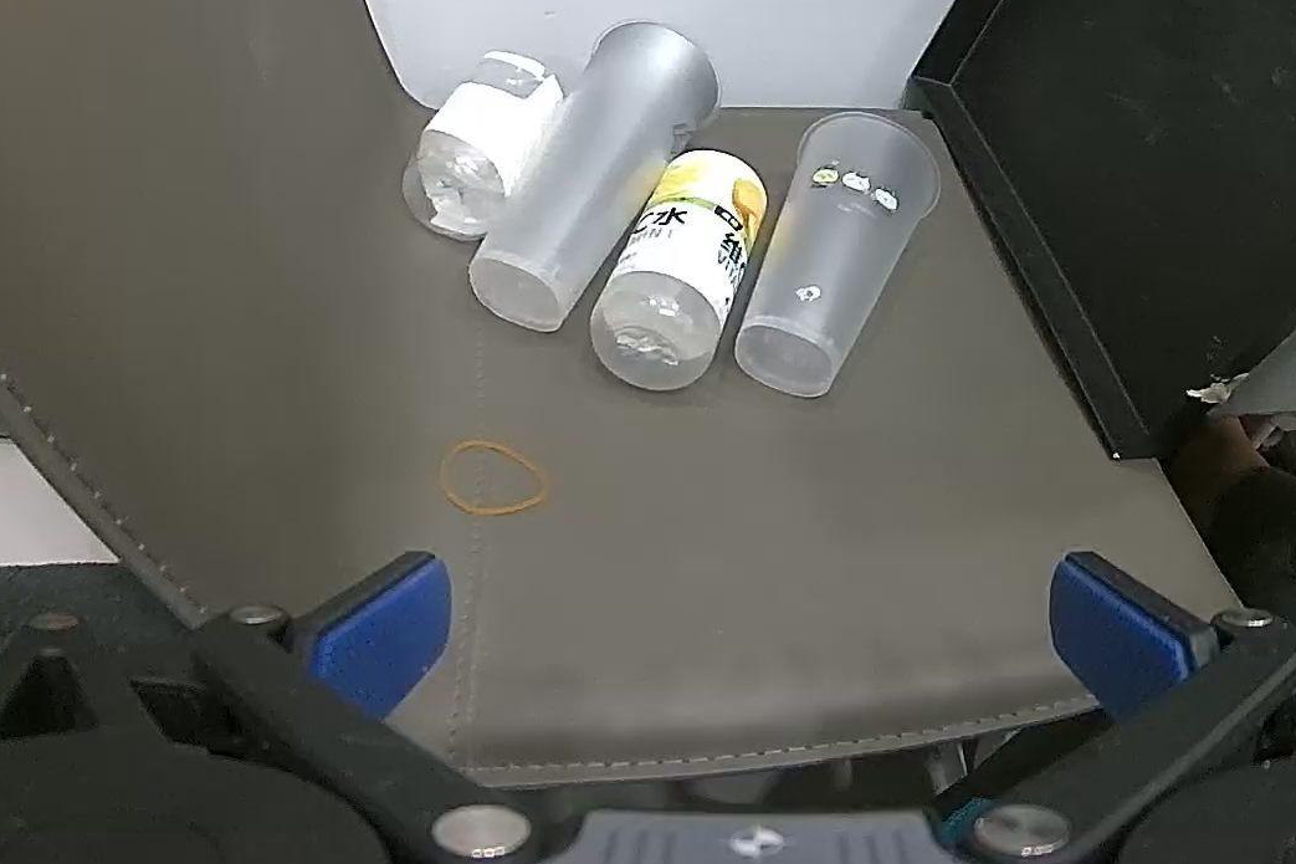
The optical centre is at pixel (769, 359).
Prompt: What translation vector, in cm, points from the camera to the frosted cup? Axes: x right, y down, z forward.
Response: (-8.0, -8.3, 46.6)

